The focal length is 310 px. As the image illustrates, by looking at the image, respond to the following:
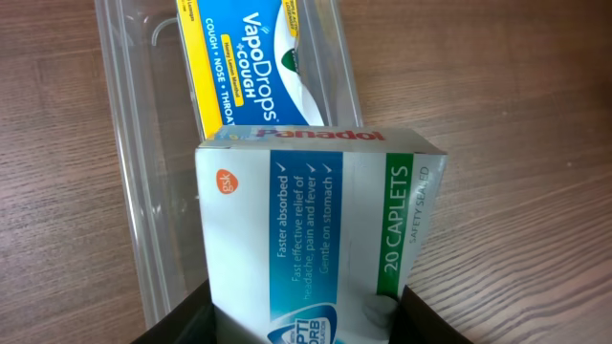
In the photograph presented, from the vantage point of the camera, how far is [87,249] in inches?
8.65

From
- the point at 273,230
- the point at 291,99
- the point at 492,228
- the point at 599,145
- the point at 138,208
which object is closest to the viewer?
the point at 273,230

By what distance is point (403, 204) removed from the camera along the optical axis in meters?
0.064

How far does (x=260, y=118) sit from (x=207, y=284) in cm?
13.3

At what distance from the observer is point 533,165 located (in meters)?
0.370

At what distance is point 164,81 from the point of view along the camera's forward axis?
24.9 centimetres

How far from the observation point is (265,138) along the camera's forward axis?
0.071 meters

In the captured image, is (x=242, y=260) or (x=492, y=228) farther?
(x=492, y=228)

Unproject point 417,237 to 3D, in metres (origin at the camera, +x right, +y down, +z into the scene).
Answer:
(0.024, 0.014, 0.067)

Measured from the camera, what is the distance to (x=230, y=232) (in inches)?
2.56

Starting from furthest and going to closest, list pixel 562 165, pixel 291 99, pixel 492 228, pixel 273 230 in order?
pixel 562 165
pixel 492 228
pixel 291 99
pixel 273 230

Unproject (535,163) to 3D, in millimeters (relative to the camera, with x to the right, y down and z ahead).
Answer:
(277, -10, 371)

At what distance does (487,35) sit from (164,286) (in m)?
0.431

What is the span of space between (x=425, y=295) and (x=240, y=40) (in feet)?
0.917

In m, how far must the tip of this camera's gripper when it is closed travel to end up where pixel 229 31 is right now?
0.167

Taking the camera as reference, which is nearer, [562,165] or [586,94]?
[562,165]

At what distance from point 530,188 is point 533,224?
0.041 meters

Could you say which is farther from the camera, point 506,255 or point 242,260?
point 506,255

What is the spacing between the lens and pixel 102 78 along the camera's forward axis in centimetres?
23.5

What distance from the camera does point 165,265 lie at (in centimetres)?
23.4

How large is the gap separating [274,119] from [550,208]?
1.207 feet

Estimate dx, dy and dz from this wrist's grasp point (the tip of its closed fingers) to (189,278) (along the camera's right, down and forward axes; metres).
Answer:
(-0.089, 0.048, 0.143)

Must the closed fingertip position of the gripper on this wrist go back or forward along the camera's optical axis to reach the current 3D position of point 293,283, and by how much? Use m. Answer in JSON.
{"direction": "back", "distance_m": 0.027}

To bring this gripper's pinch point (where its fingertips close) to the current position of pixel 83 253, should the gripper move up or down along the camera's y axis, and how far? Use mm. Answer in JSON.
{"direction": "down", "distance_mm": 24}

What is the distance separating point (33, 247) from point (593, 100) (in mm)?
634

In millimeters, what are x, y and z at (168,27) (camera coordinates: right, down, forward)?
(-114, -120, 254)

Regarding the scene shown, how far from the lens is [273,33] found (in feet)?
0.663
